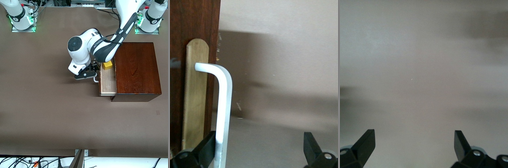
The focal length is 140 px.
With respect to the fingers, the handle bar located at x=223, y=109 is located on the left.
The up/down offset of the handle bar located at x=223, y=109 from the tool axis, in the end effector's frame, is 0.04 m up.
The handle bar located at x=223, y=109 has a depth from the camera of 0.13 m.
